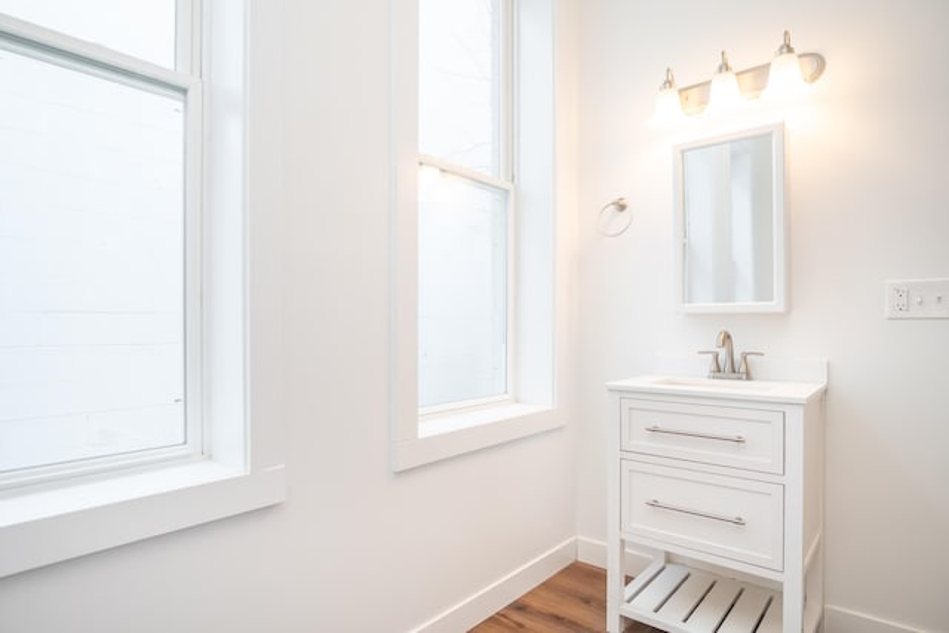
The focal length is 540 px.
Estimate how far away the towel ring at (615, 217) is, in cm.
221.7
